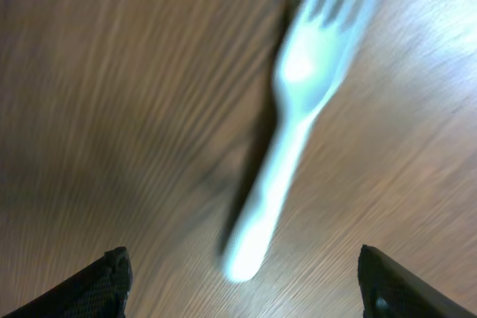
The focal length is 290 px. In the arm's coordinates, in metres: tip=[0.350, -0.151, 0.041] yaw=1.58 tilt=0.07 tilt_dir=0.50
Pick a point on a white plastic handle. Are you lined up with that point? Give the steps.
White plastic handle: at (246, 246)
Going straight down, the gripper lands at: (234, 182)
Gap right in the image: about 0.007 m
Gap up in the image: about -0.034 m
Image right, in the arm's axes = (cos(yaw), sin(yaw)) = (cos(1.58), sin(1.58)) = (-0.009, 1.000)
Image up, in the arm's axes = (-sin(yaw), cos(yaw)) = (-1.000, -0.009)
Move = gap right * image right + gap up * image up = 0.007 * (-0.009, 1.000) + (-0.034) * (-1.000, -0.009) = (0.034, 0.007) m
Target = tip + move = (0.350, -0.151) + (0.034, 0.007) = (0.384, -0.144) m
Distance to move = sqrt(0.034^2 + 0.007^2) = 0.035 m
Lined up (within 0.02 m)? 0.035 >= 0.02, so no
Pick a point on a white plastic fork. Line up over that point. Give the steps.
White plastic fork: at (331, 21)
Going straight down, the gripper lands at: (234, 182)
Gap right in the image: about 0.035 m
Gap up in the image: about 0.071 m
Image right, in the arm's axes = (cos(yaw), sin(yaw)) = (cos(1.58), sin(1.58)) = (-0.009, 1.000)
Image up, in the arm's axes = (-sin(yaw), cos(yaw)) = (-1.000, -0.009)
Move = gap right * image right + gap up * image up = 0.035 * (-0.009, 1.000) + 0.071 * (-1.000, -0.009) = (-0.071, 0.034) m
Target = tip + move = (0.350, -0.151) + (-0.071, 0.034) = (0.279, -0.117) m
Distance to move = sqrt((-0.071)^2 + 0.034^2) = 0.079 m
Already lined up (within 0.02 m)? 0.079 >= 0.02, so no
